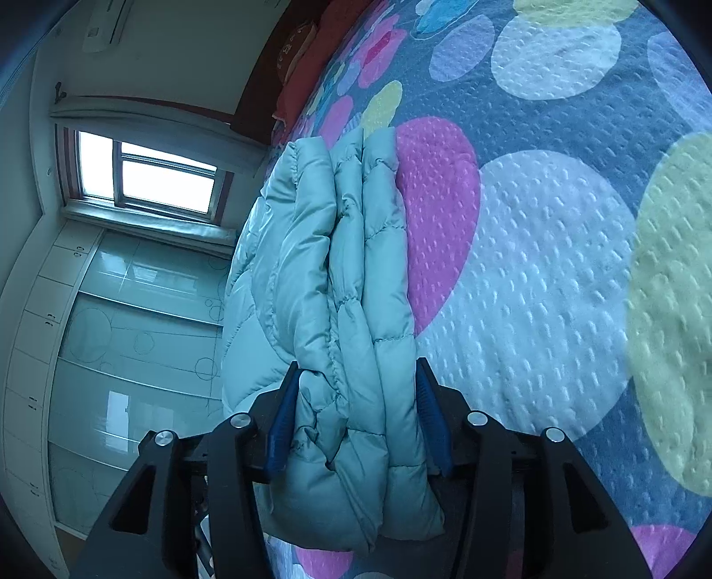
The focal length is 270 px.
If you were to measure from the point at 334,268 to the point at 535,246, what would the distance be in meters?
0.088

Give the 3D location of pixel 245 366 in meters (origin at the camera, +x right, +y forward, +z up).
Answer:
(-0.066, 0.144, -0.038)

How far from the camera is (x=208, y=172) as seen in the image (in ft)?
6.092

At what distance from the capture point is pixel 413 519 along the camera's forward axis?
85 mm

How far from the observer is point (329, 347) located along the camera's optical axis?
0.373 ft

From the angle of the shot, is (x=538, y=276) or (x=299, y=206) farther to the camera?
(x=299, y=206)

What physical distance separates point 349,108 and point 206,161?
1.615 meters

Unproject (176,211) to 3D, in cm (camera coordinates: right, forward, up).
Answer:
(-175.7, 208.6, 84.3)

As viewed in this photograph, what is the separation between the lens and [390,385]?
105 mm

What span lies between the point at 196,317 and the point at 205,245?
2.191 feet

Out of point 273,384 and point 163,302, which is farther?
point 163,302

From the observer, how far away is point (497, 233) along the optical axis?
0.334ft

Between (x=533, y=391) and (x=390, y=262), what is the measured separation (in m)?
0.084

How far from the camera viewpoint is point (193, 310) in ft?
6.799

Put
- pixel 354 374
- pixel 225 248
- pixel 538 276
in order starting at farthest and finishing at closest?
pixel 225 248 > pixel 354 374 > pixel 538 276

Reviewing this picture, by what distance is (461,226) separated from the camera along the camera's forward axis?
0.121 meters

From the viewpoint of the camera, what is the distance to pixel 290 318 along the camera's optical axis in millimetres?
122

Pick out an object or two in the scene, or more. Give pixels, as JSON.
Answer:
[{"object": "wall-mounted air conditioner", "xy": [104, 24]}]
